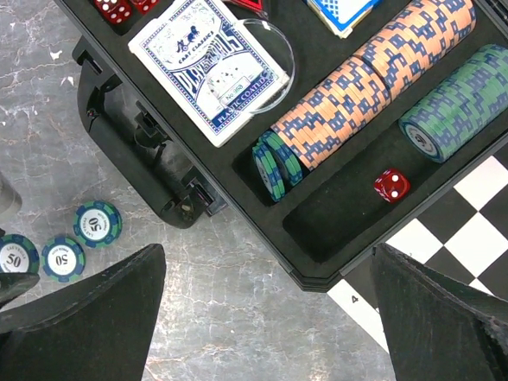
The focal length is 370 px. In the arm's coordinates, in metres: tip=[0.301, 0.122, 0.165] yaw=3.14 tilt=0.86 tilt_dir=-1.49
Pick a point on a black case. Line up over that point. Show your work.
Black case: pixel (322, 228)
Spot straight below the gripper: (283, 229)
Offset right in the image ≈ 0.027 m
Offset up in the image ≈ -0.001 m
Image right, in the arm's axes = (cos(yaw), sin(yaw)) = (cos(3.14), sin(3.14)) = (-1.000, 0.002)
Image up, in the arm's axes = (-sin(yaw), cos(yaw)) = (-0.002, -1.000)
Move = offset right × image right + offset up × image up = 0.027 × (-1.000, 0.002) + (-0.001) × (-0.002, -1.000) = (-0.027, 0.001) m
Target = tip + move = (0.301, 0.122) + (-0.027, 0.001) = (0.274, 0.123) m
Distance to move = √((-0.027)² + 0.001²) = 0.027 m
Lined up already (within 0.02 m)? 0.027 ≥ 0.02, so no
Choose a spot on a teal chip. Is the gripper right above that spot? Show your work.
Teal chip: pixel (98, 220)
Spot straight below the gripper: (283, 229)
Offset right in the image ≈ -0.159 m
Offset up in the image ≈ 0.002 m
Image right, in the arm's axes = (cos(yaw), sin(yaw)) = (cos(3.14), sin(3.14)) = (-1.000, 0.002)
Image up, in the arm's axes = (-sin(yaw), cos(yaw)) = (-0.002, -1.000)
Move = offset right × image right + offset up × image up = -0.159 × (-1.000, 0.002) + 0.002 × (-0.002, -1.000) = (0.159, -0.002) m
Target = tip + move = (0.301, 0.122) + (0.159, -0.002) = (0.460, 0.120) m
Distance to move = √(0.159² + (-0.002)²) = 0.159 m
Lined up (within 0.02 m)? 0.159 ≥ 0.02, so no
